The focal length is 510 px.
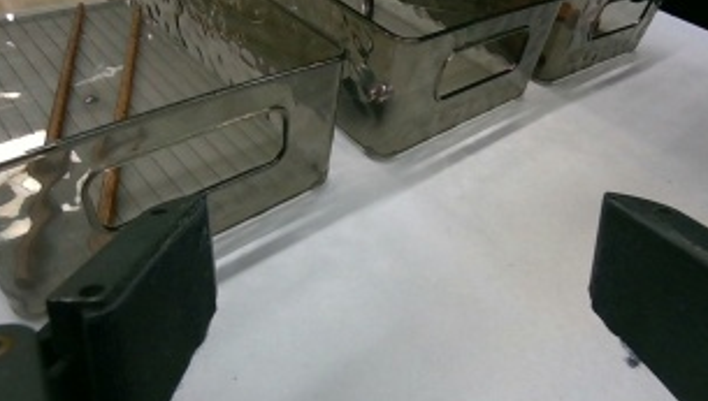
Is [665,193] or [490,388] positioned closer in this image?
[490,388]

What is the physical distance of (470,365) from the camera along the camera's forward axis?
0.203 meters

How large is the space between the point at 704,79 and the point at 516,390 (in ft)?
1.244

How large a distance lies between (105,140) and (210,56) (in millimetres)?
172

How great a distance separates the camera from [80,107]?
11.24 inches

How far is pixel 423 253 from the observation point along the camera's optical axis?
243 millimetres

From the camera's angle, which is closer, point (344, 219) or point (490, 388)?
point (490, 388)

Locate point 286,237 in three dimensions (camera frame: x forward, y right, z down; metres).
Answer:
(0.239, -0.032, 0.017)

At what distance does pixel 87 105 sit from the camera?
28.7 cm

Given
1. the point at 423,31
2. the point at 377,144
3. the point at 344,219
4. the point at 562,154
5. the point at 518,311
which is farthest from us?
the point at 423,31

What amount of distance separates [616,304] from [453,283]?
143 millimetres

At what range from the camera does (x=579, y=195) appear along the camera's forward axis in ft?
0.953

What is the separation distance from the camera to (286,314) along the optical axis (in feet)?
0.687

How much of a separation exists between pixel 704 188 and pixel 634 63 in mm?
166

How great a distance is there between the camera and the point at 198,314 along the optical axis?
0.092m

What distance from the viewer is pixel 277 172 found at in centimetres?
23.4

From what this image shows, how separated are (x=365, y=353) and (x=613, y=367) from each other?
106mm

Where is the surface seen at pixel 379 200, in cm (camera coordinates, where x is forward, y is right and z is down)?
(26.5, 1.3, 0.0)

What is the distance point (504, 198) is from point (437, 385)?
4.89 inches

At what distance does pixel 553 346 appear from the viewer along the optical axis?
0.702ft

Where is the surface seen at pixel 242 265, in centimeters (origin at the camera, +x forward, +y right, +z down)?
(22.4, -4.9, 2.9)

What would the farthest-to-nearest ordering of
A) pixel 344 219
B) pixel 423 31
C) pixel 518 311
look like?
1. pixel 423 31
2. pixel 344 219
3. pixel 518 311

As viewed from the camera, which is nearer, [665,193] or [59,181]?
[59,181]
